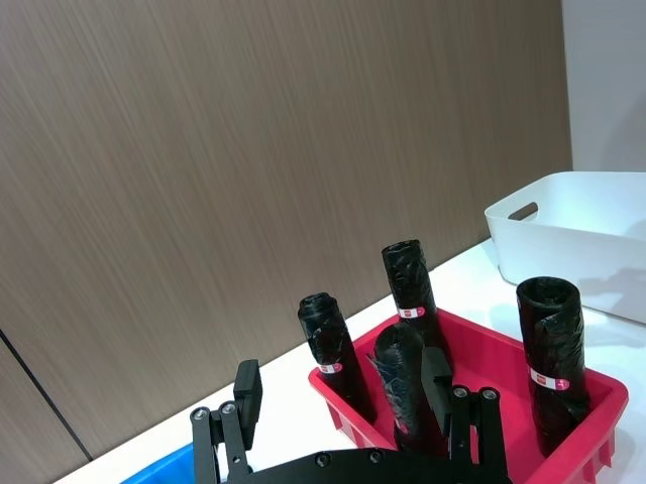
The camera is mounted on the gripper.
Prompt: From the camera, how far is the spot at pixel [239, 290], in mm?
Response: The depth is 565mm.

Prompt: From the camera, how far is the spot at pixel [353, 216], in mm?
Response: The depth is 627mm.

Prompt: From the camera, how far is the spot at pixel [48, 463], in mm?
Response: The depth is 487mm.

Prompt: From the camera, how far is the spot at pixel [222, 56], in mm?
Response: The depth is 505mm.

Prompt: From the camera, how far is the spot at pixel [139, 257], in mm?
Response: The depth is 500mm.

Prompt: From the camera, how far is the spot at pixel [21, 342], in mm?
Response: The depth is 456mm.

